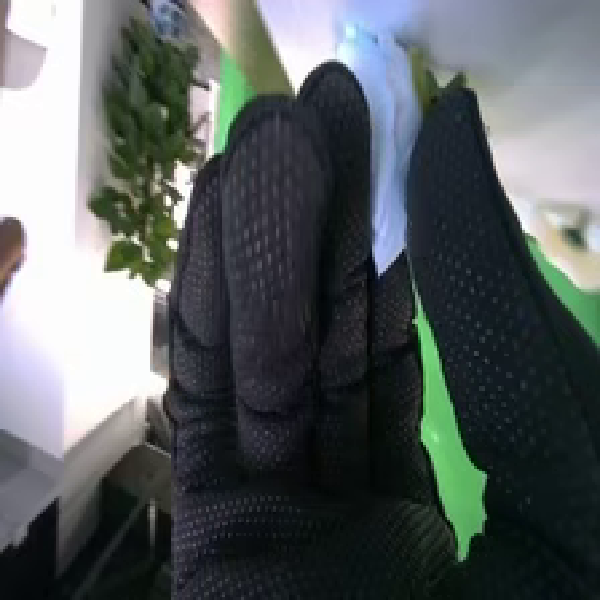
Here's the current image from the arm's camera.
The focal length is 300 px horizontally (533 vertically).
What's the distance from my viewpoint to point (132, 28) in metres? Answer in JSON.
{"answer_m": 2.52}
Point (38, 432) is how far from the camera in metres? Answer in JSON.
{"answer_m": 2.57}
how far away is point (164, 255) from the camera in this shot
Use metres. Answer in JSON.
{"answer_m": 2.85}
Is point (70, 542) or point (57, 170) the nearer one? Answer in JSON.
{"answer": "point (57, 170)"}
Please compute the straight-line distance between point (57, 170) and point (38, 432). Use metres. Answer in JSON.
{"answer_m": 1.28}
Report the depth value at point (103, 156). Use metres. Answer in JSON.
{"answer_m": 2.56}
